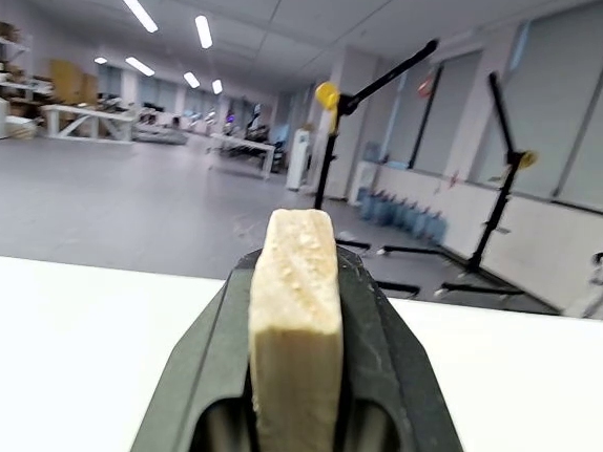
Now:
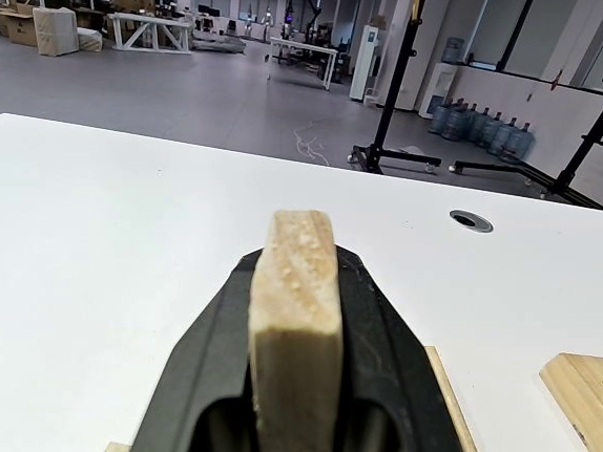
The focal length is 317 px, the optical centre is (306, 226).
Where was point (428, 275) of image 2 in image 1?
hidden
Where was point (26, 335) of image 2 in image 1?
out of view
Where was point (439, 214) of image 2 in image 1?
hidden
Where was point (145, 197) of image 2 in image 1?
[12, 344]
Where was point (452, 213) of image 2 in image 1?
hidden
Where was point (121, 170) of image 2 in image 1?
out of view
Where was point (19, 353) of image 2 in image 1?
out of view
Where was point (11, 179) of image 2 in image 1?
out of view
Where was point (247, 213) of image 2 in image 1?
[131, 354]
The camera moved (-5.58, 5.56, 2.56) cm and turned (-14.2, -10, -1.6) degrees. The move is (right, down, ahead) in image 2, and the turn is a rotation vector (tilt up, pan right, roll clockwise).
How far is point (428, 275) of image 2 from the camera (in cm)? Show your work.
Match in image 1: hidden, so can't triangulate
Depth by eye ≈ 32.2 cm
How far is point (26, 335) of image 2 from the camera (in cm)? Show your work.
Match in image 1: out of view, so can't triangulate
Depth by eye ≈ 19.5 cm
